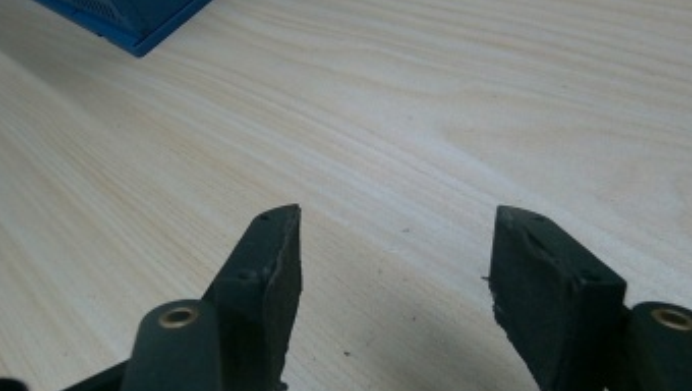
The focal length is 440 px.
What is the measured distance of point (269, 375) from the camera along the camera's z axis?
0.073 meters

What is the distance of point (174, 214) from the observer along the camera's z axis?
18.0cm

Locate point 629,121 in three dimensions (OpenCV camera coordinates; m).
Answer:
(0.099, -0.026, 0.152)

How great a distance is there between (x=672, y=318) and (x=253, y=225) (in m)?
0.074

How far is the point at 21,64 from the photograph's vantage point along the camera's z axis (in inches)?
11.13

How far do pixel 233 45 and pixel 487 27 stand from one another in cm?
12.9

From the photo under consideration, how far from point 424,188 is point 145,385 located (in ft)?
0.391

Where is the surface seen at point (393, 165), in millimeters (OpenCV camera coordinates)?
(18, -11, 166)

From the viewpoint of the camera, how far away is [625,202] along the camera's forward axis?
0.446ft

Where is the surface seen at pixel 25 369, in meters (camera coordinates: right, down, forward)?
(-0.113, 0.062, 0.156)

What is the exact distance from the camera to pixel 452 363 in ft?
0.402

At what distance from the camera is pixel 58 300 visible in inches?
6.69

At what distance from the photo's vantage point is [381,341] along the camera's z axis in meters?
0.131

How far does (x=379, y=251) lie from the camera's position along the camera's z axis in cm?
14.8

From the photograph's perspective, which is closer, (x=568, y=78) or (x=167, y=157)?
(x=568, y=78)

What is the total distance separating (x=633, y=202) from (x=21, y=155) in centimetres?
27.2

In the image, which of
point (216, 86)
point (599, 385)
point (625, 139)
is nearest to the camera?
point (599, 385)

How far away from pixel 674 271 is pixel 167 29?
0.865 ft

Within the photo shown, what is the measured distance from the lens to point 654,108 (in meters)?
0.152

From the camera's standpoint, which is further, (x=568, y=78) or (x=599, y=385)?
(x=568, y=78)

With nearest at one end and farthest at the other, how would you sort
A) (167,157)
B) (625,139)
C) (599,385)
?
(599,385), (625,139), (167,157)

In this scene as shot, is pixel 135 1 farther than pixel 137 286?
Yes

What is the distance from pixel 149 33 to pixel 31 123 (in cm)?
8.0
